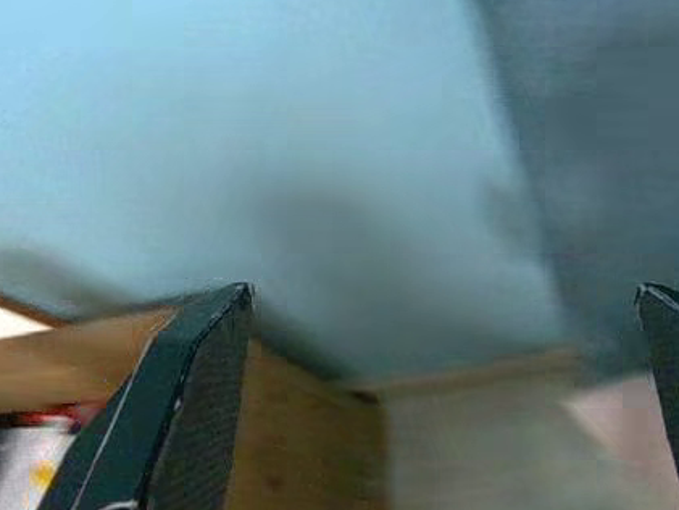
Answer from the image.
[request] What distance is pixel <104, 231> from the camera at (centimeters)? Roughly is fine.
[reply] 50 cm
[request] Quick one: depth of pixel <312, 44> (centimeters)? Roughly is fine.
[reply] 34 cm
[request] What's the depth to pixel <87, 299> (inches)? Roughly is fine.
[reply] 23 in
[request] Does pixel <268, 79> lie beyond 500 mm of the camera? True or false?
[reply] false
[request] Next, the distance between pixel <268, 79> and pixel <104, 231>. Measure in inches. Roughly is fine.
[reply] 8 in
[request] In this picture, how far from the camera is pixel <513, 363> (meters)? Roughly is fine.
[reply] 0.82 m
